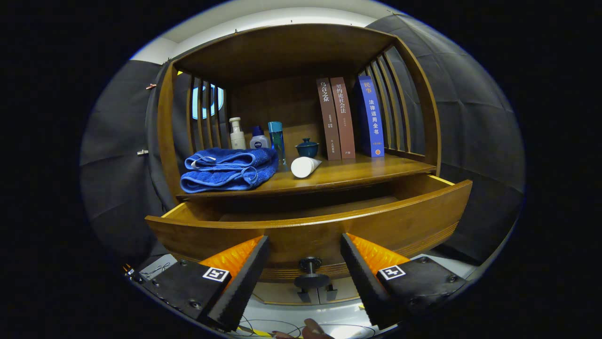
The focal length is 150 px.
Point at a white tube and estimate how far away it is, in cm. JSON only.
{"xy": [304, 165], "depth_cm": 27.6}
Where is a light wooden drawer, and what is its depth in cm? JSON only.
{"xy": [402, 212], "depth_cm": 13.5}
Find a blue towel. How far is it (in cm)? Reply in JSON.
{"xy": [209, 159], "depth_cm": 28.5}
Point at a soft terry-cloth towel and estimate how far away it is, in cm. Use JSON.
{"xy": [222, 175], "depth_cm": 25.2}
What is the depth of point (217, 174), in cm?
25.4
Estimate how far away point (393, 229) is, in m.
0.140
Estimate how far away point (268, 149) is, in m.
0.355
